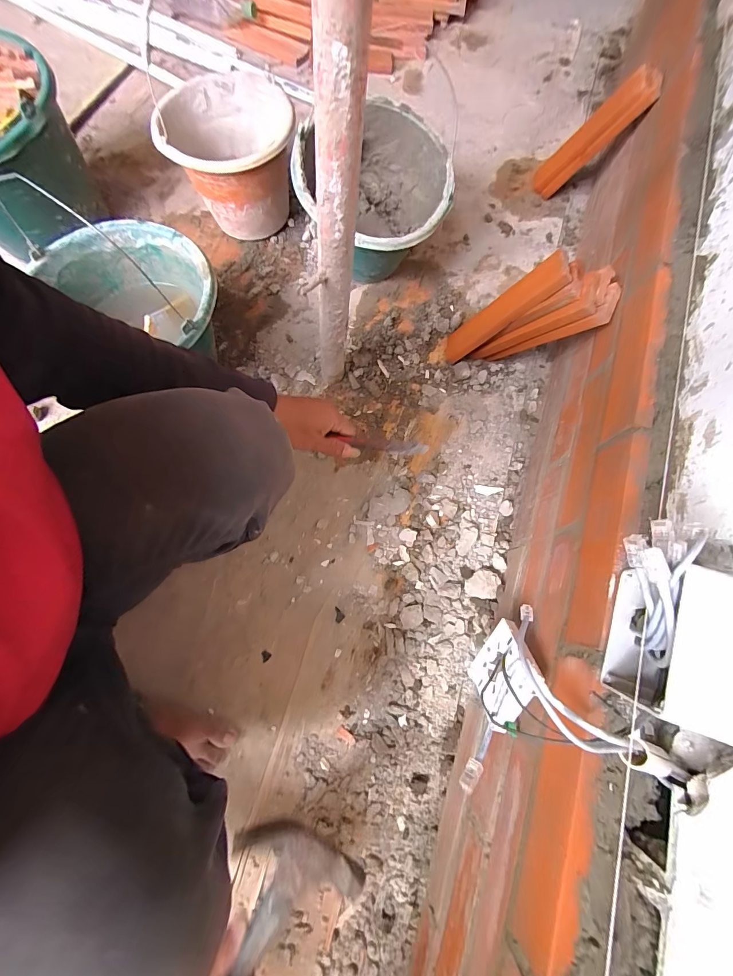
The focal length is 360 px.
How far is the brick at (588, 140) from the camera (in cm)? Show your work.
Edges: (536, 194), (658, 71)
True size ≈ 35.3 cm
Size in pixels = √((658 − 536)² + (194 − 71)²) = 173 px
Distance from the camera = focal length × true size ÷ size in pixels = 360 × 35.3 ÷ 173 = 73.5 cm
